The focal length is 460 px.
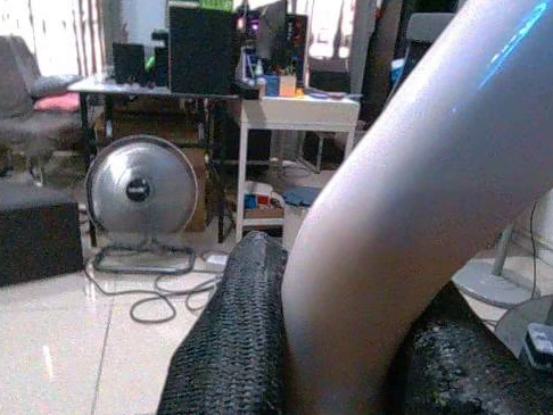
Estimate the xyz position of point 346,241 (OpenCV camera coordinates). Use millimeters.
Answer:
(10, 5, 63)

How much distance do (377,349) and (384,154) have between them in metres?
0.03

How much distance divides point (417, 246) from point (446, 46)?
0.03m

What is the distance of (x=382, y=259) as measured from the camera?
0.06 metres

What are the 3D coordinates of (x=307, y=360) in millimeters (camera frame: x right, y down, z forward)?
(5, 24, 70)

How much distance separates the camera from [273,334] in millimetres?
66

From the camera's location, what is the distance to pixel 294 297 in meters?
0.07

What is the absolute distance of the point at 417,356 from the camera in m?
0.06

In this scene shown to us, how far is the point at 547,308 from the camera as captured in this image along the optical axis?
3.693 ft

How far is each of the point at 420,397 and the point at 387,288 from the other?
0.01m

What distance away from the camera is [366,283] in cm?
6.3

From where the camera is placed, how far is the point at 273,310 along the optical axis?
0.230 feet

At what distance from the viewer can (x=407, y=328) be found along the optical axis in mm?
67

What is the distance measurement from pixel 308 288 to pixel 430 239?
0.02 m

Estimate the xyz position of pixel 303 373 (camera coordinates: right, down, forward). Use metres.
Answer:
(0.004, 0.026, 0.071)

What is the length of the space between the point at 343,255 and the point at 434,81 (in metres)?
0.03

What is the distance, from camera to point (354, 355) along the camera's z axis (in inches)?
2.65
